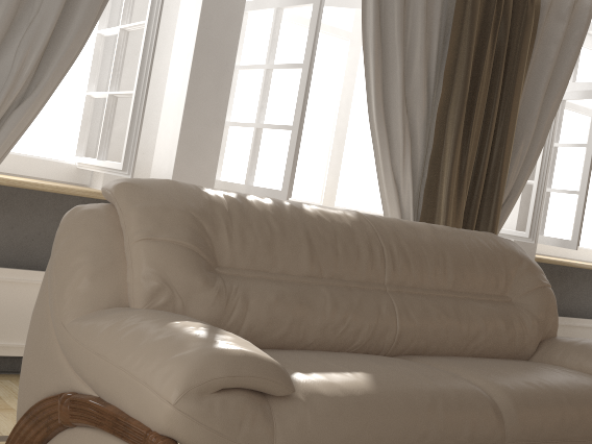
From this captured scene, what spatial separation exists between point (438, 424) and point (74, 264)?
109cm

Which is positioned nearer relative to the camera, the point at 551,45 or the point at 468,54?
the point at 468,54

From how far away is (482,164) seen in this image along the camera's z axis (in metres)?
4.27

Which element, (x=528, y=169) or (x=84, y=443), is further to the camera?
(x=528, y=169)

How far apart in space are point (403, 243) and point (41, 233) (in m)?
1.63

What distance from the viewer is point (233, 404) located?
2.08m

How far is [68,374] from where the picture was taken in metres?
2.49

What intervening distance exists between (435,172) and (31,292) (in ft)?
5.84

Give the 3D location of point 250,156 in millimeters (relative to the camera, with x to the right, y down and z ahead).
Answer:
(-202, -295, 4200)

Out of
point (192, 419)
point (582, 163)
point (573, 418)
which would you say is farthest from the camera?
point (582, 163)

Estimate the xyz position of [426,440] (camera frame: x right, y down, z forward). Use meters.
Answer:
(0.34, 0.57, 2.40)

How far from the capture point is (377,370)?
99.7 inches

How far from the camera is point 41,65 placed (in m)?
3.20

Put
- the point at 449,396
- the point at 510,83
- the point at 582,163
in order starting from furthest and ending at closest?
the point at 582,163, the point at 510,83, the point at 449,396

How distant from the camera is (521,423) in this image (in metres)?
2.62

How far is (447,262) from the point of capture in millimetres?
3270

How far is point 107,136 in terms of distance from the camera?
3.82 meters

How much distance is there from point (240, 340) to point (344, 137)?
2.81 m

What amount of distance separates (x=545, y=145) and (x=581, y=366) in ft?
6.21

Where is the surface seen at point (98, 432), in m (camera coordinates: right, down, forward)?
(-0.47, 0.51, 2.30)

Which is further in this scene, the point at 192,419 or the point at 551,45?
the point at 551,45

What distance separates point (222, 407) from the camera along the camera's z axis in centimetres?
205

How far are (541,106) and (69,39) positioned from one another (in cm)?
238
